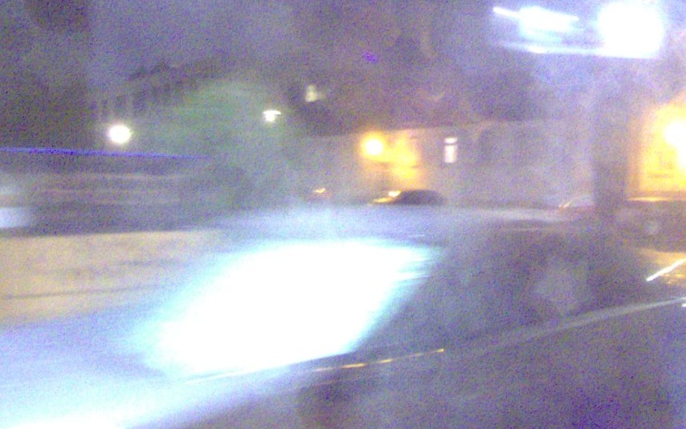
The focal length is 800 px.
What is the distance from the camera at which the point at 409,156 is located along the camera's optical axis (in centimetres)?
5294

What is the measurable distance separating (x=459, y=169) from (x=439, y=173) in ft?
6.32

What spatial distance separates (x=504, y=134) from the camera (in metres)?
45.1

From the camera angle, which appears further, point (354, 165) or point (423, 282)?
point (354, 165)

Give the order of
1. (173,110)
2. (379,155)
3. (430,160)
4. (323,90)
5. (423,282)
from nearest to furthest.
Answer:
1. (423,282)
2. (173,110)
3. (430,160)
4. (379,155)
5. (323,90)

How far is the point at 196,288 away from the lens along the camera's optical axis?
3374 mm

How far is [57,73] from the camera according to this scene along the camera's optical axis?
43.0m

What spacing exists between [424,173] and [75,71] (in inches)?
825

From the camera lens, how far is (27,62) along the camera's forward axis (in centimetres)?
4229

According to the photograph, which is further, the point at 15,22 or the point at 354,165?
the point at 354,165

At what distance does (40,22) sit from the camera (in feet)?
140

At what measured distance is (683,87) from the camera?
3508 cm

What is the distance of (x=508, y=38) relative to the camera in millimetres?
6449

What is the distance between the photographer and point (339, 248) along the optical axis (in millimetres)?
3134

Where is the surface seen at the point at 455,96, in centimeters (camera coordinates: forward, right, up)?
(5166, 733, 740)

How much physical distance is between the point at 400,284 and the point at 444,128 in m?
47.1

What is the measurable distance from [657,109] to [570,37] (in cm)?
3279

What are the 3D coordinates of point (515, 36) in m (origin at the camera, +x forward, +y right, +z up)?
(6.34, 1.39, 1.38)

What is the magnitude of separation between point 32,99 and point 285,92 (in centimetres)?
3987

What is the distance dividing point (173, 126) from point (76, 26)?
35.7 metres

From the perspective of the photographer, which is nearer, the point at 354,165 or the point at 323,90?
the point at 354,165

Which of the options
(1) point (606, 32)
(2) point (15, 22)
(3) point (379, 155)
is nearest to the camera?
(1) point (606, 32)

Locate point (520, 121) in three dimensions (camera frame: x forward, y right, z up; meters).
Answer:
(43.99, 9.91, 5.03)
